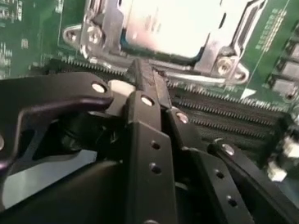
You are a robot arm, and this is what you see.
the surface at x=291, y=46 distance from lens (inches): 6.7
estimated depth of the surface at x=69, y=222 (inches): 2.6
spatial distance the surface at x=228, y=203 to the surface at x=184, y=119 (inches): 1.9
